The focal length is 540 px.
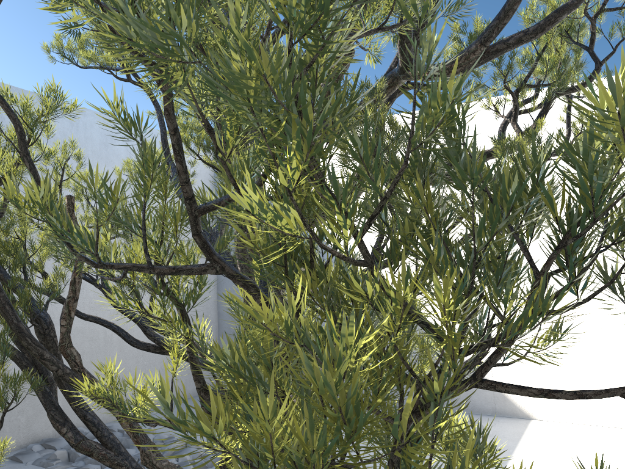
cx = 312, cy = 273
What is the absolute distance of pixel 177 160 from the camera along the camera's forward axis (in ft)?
1.36

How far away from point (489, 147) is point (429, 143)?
470 cm

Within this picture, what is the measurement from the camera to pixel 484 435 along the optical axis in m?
0.40

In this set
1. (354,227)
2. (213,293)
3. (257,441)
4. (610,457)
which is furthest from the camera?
(213,293)

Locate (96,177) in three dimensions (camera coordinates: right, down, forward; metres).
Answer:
(-0.16, -0.07, 0.40)

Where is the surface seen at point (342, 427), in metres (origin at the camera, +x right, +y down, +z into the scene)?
(0.01, 0.07, 0.24)

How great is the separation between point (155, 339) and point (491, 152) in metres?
1.33

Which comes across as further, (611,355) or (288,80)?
(611,355)

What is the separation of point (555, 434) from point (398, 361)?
435cm

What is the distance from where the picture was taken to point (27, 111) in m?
1.12

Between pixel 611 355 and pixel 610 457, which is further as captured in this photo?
pixel 611 355

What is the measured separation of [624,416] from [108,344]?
14.2ft

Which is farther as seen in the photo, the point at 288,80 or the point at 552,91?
the point at 552,91

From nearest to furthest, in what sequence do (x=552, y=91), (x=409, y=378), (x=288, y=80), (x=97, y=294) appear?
(x=288, y=80), (x=409, y=378), (x=552, y=91), (x=97, y=294)

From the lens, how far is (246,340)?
0.55m

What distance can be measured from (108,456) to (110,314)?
12.0ft

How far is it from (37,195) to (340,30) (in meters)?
0.27

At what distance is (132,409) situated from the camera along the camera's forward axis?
65 cm

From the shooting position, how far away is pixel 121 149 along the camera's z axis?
4.99 meters

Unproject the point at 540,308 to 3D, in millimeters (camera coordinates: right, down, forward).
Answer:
(130, 20, 309)

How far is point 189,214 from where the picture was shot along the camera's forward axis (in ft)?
1.46

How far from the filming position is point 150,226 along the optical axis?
637 millimetres

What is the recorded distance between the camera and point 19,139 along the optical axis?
41.7 inches
